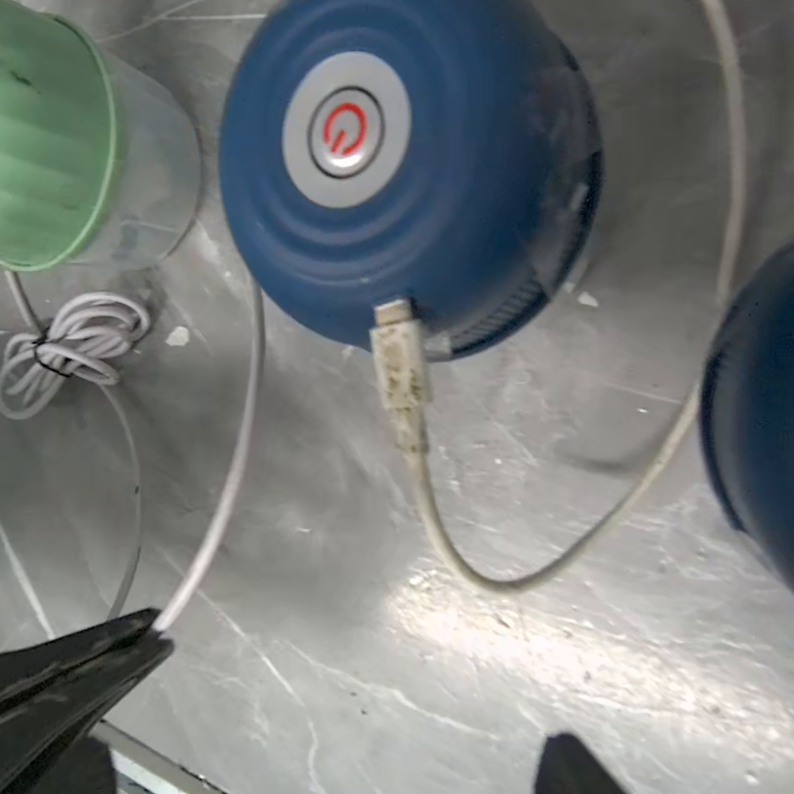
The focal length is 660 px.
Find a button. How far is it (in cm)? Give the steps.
Pixel: (345, 127)
Endpoints: (310, 133), (382, 133)
Size in the image = 382 - 310 = 72 px
Physical size ≈ 1.6 cm
Depth = focal length · physical size / size in the image = 660 · 1.6 / 72 = 14.7 cm
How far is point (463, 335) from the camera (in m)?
0.16
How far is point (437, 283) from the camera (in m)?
0.14
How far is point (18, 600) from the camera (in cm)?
37.0
